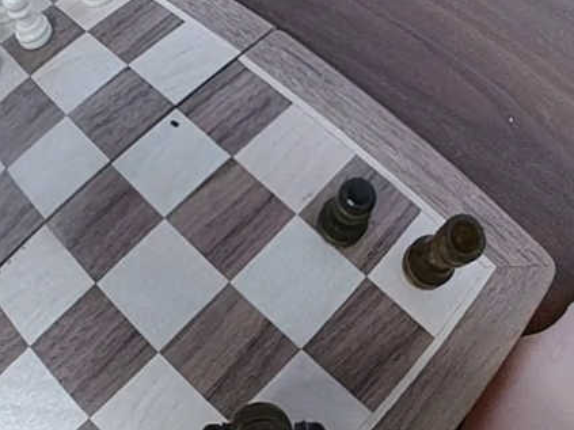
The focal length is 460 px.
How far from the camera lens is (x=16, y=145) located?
5.87 inches

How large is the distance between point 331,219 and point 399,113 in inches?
3.20

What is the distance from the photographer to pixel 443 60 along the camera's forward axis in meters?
0.208

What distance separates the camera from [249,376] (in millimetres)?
130

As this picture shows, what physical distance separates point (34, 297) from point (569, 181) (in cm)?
22.7

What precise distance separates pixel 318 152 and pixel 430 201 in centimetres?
4.2

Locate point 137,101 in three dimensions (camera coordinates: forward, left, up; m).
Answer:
(0.159, 0.054, 0.042)

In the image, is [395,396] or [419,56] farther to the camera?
[419,56]

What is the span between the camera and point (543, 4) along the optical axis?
0.234 meters

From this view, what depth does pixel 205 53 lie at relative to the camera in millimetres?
168

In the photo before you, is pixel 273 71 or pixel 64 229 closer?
pixel 64 229

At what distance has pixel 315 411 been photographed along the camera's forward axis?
0.128m

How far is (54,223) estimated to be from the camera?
0.141m

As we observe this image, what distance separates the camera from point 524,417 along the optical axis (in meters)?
0.125

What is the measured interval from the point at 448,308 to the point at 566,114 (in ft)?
0.454

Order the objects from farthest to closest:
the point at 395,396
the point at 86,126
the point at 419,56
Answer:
1. the point at 419,56
2. the point at 86,126
3. the point at 395,396

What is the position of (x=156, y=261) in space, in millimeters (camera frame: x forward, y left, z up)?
(140, 41, -15)

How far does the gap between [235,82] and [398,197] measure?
72mm

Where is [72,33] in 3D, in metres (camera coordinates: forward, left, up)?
(0.169, 0.090, 0.077)

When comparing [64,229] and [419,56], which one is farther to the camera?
[419,56]

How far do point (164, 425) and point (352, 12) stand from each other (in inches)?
7.84

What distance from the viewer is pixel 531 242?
0.498 feet

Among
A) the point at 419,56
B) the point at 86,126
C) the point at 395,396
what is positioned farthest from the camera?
the point at 419,56
